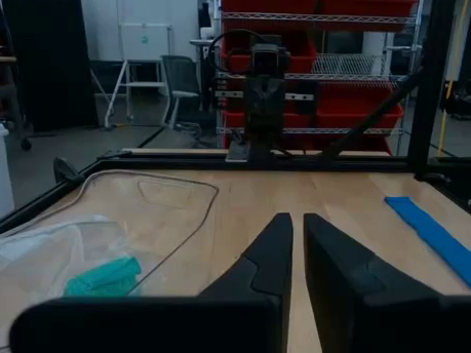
Query: What's the range from the camera to the narrow strip located at (x=444, y=248)?
Options: 858 mm | 425 mm
Result: 425 mm
Query: Using the camera on the wrist, should the hand be nudged up or down to point right at the narrow strip located at (x=444, y=248)?
Options: down | up
Result: down
Query: left or right of the jaws: the narrow strip located at (x=444, y=248)
Options: right | left
Result: right
